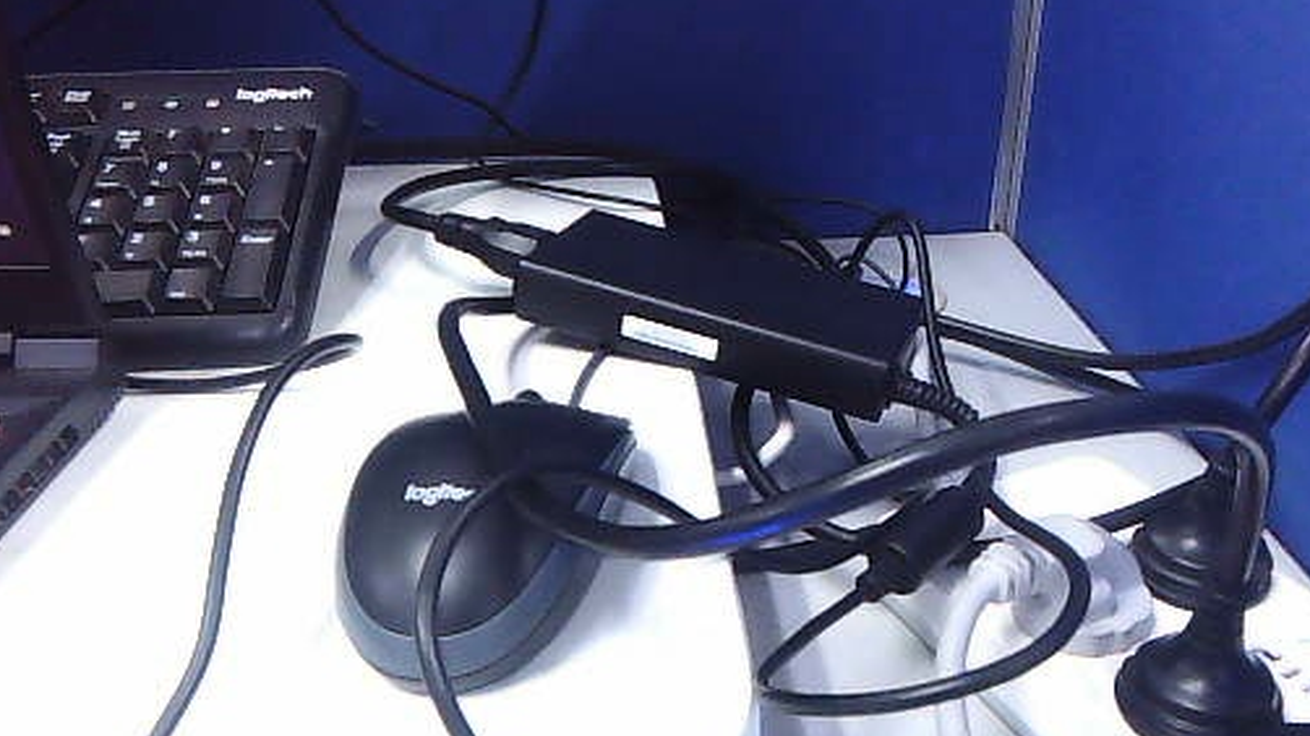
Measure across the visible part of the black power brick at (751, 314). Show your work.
Real size ≈ 12.9 cm
Endpoints: (528, 255), (908, 357)
Apparent size = √((908 − 528)² + (357 − 255)²) = 393 px
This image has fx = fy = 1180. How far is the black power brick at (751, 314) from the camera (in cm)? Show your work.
Depth = focal length × real size ÷ apparent size = 1180 × 12.9 ÷ 393 = 38.7 cm
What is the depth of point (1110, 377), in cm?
49.1
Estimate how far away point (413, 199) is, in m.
0.526
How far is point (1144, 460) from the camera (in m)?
0.438
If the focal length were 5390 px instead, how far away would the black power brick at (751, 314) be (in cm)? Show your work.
Depth = focal length × real size ÷ apparent size = 5390 × 12.9 ÷ 393 = 176.9 cm
